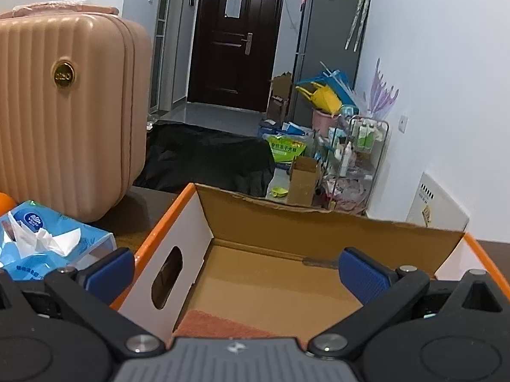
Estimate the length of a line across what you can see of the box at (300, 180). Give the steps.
Actual size ~ 16.8 cm
Opposite edges: (290, 179), (316, 183)
Size in the image = sqrt((316 - 290)**2 + (183 - 179)**2) = 26 px
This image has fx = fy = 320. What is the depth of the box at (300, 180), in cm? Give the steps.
Depth = focal length * actual size / size in the image = 320 * 16.8 / 26 = 206.8 cm
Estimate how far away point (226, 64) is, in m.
4.378
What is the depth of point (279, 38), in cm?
414.9
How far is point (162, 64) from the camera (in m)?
3.600
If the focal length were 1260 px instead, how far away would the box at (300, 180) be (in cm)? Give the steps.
Depth = focal length * actual size / size in the image = 1260 * 16.8 / 26 = 814.2 cm
